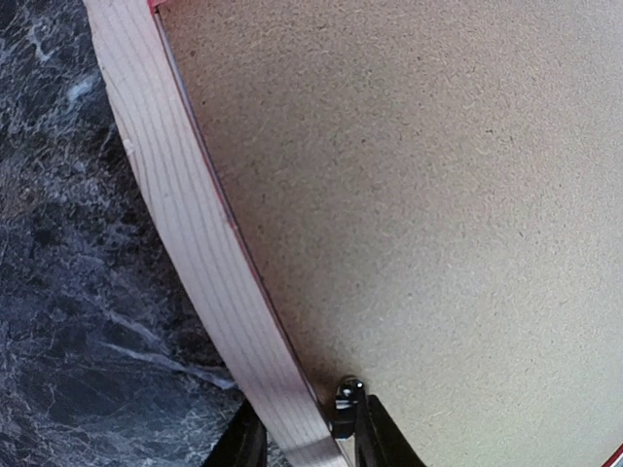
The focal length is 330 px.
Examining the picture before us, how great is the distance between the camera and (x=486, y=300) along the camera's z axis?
10.3cm

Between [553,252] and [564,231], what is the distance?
0.033 feet

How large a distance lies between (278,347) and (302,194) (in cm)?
4.3

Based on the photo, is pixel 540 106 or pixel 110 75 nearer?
pixel 110 75

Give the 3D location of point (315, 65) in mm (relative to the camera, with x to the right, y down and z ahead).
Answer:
(3, -46, 82)

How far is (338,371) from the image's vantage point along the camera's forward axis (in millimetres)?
100

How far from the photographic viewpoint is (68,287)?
0.083m

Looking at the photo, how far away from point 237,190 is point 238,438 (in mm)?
63

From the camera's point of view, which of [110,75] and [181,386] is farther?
[181,386]

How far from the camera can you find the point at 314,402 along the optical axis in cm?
9.4

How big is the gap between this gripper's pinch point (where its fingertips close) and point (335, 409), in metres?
0.010

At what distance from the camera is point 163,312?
0.296ft

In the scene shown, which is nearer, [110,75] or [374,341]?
[110,75]

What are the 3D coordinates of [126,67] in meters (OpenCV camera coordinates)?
(-0.046, -0.043, 0.071)

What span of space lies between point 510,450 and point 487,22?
195 mm

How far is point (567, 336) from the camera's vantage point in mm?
116

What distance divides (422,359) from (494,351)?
0.034 m

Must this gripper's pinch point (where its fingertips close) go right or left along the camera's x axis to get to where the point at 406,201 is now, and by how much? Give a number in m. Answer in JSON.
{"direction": "right", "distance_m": 0.027}

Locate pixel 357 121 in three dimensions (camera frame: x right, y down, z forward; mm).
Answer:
(15, -31, 87)

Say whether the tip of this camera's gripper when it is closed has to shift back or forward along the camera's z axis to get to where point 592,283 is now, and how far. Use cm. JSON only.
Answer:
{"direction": "forward", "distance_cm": 2.1}

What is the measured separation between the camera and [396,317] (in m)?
0.098

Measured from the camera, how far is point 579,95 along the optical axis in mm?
96

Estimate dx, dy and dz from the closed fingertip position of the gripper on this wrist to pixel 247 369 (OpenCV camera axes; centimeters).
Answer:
(-1.8, -1.6, -0.5)

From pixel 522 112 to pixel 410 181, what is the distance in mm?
53

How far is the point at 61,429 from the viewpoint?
91 mm
